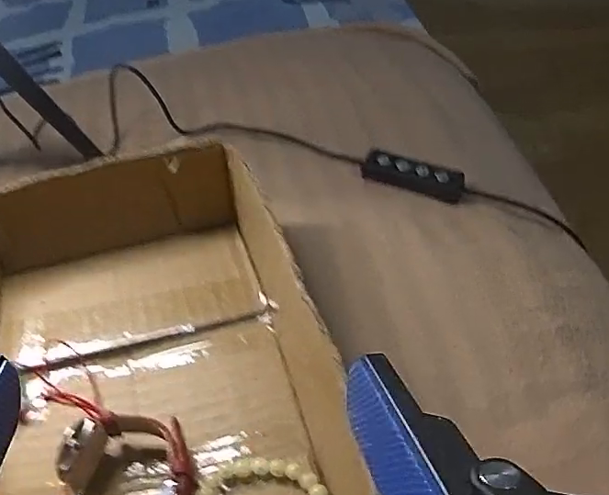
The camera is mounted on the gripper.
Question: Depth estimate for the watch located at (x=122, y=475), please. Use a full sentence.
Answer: Relative to the camera, the watch located at (x=122, y=475) sits at a depth of 0.234 metres.

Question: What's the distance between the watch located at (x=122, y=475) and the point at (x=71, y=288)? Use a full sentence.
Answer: distance from the watch located at (x=122, y=475) to the point at (x=71, y=288) is roughly 0.125 metres

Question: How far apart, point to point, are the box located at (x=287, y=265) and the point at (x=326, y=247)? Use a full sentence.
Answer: A string stretched from the box located at (x=287, y=265) to the point at (x=326, y=247) would measure 0.089 metres.

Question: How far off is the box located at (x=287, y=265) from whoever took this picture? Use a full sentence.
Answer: The box located at (x=287, y=265) has a depth from the camera of 0.249 metres.

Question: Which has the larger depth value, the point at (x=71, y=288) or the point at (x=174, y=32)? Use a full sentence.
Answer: Between the point at (x=174, y=32) and the point at (x=71, y=288), the one that lies farther from the camera is the point at (x=174, y=32).

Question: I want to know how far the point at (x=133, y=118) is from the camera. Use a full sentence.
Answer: The z-distance from the camera to the point at (x=133, y=118) is 0.445 metres.

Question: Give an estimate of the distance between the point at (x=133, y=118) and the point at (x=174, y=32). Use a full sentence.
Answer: The distance from the point at (x=133, y=118) to the point at (x=174, y=32) is 0.191 metres.

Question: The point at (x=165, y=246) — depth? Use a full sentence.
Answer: From where the picture was taken, the point at (x=165, y=246) is about 0.333 metres away.

